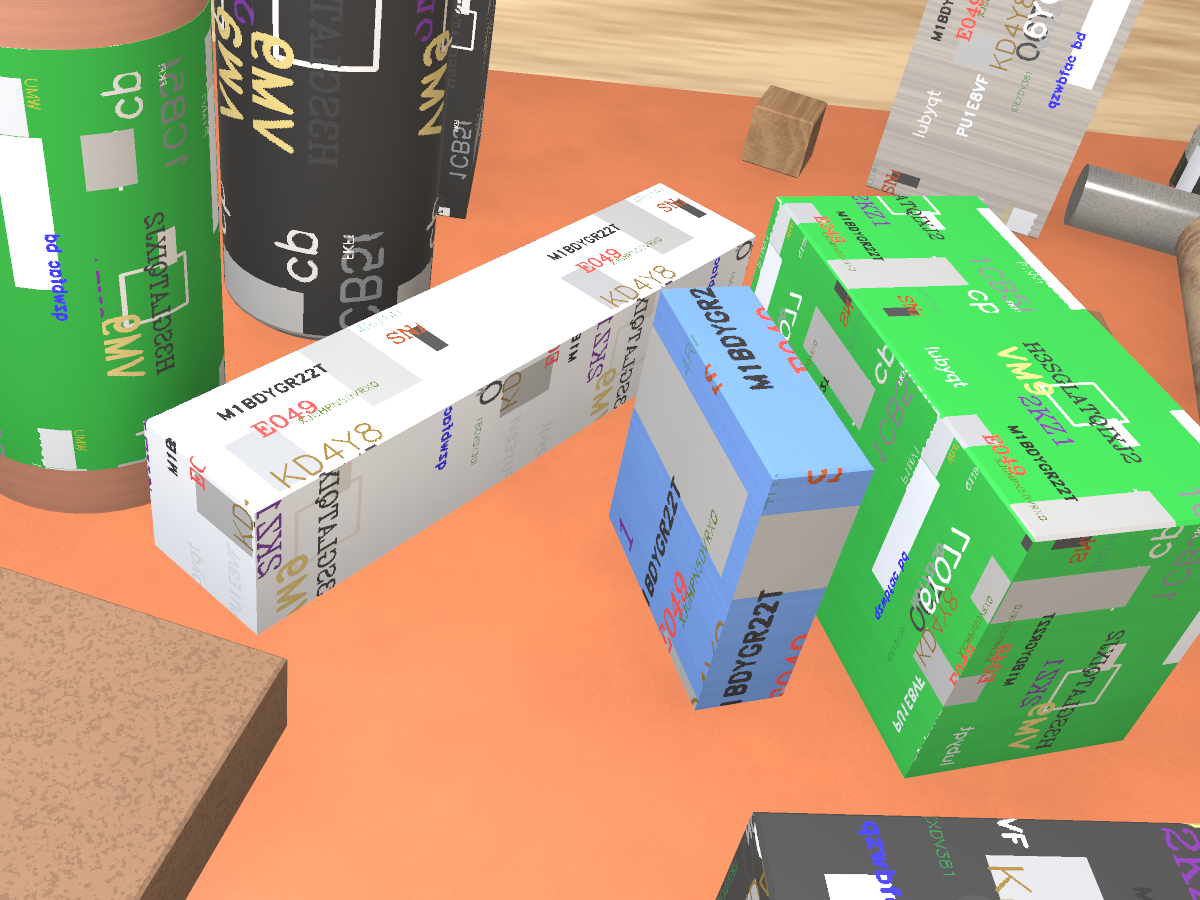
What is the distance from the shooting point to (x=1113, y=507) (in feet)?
0.844

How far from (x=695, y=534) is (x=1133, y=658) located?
106 mm

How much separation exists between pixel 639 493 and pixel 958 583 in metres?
0.089

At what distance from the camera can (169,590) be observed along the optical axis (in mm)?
305

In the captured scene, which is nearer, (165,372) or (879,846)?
(879,846)

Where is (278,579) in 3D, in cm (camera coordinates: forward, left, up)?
(29.3, 7.6, -3.0)

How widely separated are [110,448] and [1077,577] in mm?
228

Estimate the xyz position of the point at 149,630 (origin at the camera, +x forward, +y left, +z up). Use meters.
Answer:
(0.264, 0.096, -0.038)

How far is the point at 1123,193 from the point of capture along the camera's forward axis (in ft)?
1.694

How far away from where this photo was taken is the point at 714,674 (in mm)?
294

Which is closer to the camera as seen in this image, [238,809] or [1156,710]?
[238,809]

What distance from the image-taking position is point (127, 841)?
8.95 inches

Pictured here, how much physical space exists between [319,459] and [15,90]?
9.8 cm

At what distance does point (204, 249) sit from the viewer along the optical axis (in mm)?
298

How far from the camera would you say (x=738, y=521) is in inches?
10.65

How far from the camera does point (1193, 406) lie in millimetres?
444

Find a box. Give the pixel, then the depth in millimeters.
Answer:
[732, 493], 272 millimeters

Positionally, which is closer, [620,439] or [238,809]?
[238,809]
